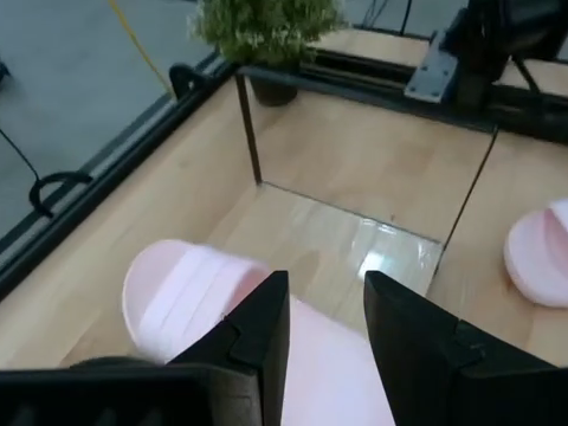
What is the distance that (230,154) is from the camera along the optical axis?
517 mm

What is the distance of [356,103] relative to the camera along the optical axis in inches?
21.89

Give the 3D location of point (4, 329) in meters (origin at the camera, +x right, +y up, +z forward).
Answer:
(-0.287, -0.119, 0.392)

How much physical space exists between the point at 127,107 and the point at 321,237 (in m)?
2.067

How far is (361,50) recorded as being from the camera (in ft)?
2.113

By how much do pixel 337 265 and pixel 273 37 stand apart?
269 mm

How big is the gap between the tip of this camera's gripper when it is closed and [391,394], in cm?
3.4

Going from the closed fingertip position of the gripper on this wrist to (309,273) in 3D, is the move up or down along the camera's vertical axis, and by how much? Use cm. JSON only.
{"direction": "down", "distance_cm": 3.4}

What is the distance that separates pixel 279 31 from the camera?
0.433 m

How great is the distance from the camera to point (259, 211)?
0.395m

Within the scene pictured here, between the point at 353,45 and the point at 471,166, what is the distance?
322 millimetres

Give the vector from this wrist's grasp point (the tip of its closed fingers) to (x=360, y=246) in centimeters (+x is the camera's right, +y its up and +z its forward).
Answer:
(5.9, -1.1, 24.5)

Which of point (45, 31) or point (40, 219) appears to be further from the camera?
point (45, 31)

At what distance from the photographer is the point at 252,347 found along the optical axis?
0.211 ft

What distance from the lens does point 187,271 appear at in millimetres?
297

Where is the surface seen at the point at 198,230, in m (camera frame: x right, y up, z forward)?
(-0.099, -0.020, 0.443)

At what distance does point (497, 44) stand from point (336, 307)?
1.177 feet

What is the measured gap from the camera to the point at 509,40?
42.3 cm

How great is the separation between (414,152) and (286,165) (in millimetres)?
163

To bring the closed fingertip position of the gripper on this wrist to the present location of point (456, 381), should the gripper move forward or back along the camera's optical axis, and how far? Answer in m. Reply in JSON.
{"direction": "back", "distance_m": 0.052}

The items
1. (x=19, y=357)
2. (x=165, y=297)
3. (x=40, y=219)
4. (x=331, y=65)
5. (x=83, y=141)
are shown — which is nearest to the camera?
(x=165, y=297)

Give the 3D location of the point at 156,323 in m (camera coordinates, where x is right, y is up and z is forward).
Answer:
(-0.092, -0.080, 0.278)

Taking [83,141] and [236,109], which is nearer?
[236,109]

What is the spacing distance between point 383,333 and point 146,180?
468 mm

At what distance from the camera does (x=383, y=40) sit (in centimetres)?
65.5

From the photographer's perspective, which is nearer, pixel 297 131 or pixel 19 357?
pixel 19 357

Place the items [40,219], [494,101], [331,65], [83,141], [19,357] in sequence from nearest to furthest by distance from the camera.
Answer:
[19,357] → [494,101] → [331,65] → [40,219] → [83,141]
